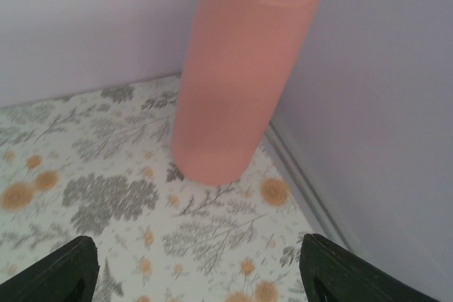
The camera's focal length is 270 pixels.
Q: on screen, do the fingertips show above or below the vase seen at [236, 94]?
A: below
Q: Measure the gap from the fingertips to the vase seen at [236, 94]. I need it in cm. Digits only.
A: 17.7
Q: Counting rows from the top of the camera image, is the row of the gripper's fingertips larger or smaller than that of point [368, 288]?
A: smaller
